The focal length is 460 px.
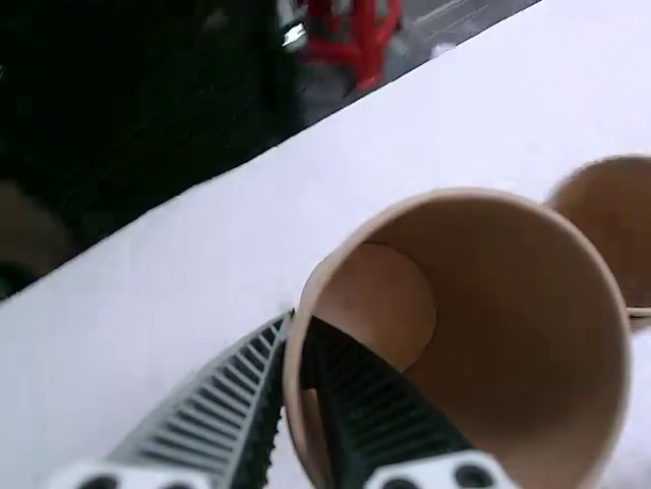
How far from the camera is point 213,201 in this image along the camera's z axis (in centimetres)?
47.0

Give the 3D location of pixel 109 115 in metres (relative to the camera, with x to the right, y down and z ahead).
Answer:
(-0.284, -0.171, 0.607)

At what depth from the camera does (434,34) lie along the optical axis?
1.474 meters

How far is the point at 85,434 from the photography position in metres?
0.376

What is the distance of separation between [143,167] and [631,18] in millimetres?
646

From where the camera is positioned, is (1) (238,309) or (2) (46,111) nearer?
(1) (238,309)

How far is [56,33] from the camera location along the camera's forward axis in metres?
0.482

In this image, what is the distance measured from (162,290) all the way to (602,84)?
475 millimetres

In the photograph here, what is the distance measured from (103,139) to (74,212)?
14.1 cm

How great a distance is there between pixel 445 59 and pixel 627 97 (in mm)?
183

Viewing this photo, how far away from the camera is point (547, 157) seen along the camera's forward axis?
1.407 ft

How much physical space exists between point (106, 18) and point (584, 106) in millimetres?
506

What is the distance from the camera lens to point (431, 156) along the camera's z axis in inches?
17.76

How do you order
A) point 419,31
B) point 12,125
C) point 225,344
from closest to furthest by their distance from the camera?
point 225,344 < point 12,125 < point 419,31

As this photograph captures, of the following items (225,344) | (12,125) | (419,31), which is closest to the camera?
(225,344)

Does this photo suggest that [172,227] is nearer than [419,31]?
Yes

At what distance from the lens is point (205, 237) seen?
450mm

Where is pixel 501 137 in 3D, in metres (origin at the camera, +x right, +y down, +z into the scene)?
(0.172, -0.106, 0.449)

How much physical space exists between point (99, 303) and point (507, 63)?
1.576 ft

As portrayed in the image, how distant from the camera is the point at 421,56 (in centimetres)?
143.6

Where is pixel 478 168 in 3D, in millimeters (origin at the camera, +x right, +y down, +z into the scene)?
(145, -73, 436)

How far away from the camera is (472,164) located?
43.9 cm

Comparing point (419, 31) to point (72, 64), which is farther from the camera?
point (419, 31)
